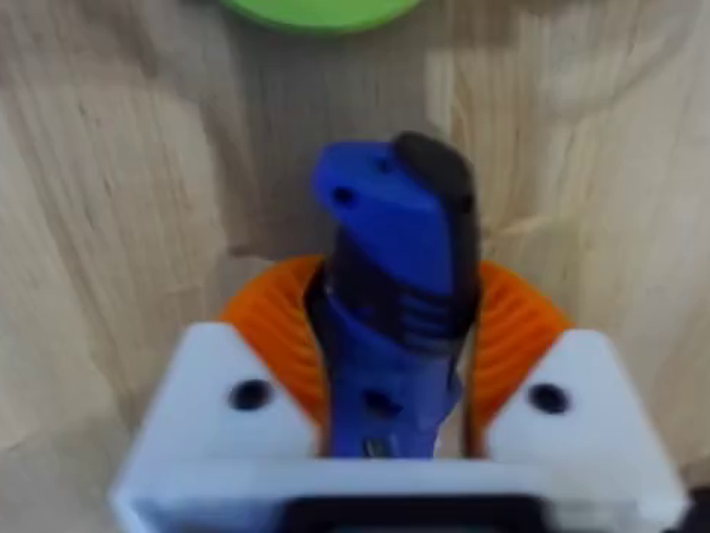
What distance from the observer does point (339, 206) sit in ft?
0.543

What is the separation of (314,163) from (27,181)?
0.299 ft

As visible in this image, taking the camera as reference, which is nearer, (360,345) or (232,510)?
(232,510)

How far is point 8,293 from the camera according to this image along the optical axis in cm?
20.2

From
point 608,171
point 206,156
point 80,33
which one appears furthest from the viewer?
point 608,171

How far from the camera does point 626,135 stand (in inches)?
7.80

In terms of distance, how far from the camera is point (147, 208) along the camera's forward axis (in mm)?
190

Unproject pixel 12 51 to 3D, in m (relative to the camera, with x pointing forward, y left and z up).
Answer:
(0.158, 0.096, 0.061)

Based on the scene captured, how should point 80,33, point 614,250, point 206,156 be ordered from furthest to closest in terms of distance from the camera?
point 614,250, point 206,156, point 80,33

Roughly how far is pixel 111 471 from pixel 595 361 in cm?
22.8

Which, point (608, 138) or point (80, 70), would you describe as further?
point (608, 138)

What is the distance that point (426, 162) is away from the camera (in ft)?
0.542

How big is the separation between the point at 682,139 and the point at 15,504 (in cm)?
33.3

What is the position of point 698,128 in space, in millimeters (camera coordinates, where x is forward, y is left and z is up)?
(200, -133, 54)

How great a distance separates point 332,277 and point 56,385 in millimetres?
133

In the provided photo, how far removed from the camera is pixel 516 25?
0.560ft

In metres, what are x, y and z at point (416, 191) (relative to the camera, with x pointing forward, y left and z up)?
(0.160, -0.018, 0.022)

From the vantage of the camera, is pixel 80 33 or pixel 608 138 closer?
pixel 80 33

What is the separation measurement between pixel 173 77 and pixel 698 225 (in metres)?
0.218

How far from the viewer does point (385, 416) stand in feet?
0.592

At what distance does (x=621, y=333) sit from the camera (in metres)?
0.260

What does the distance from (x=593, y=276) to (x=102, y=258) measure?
200 mm

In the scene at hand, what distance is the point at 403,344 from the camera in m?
0.171
